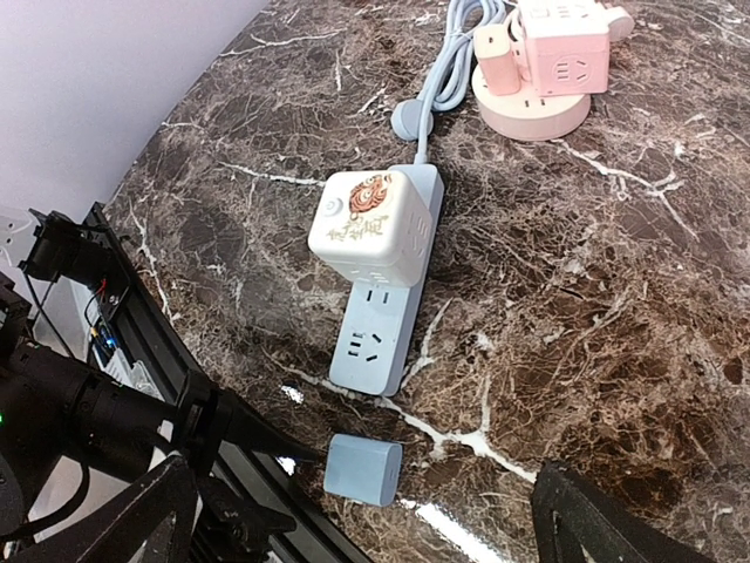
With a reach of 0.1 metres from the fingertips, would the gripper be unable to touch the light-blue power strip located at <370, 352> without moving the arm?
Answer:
Yes.
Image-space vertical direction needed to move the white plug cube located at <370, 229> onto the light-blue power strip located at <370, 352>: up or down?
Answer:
down
